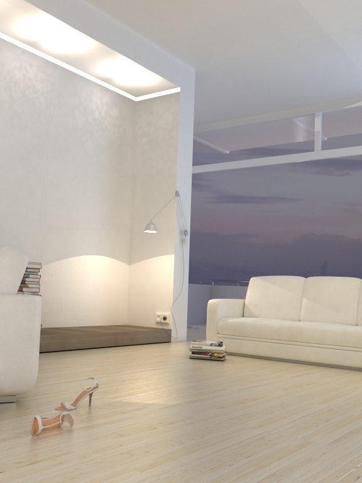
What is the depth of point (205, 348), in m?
5.363
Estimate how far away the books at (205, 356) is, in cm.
537.7
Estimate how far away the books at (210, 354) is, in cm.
536.9
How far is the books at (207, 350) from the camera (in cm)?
537.9
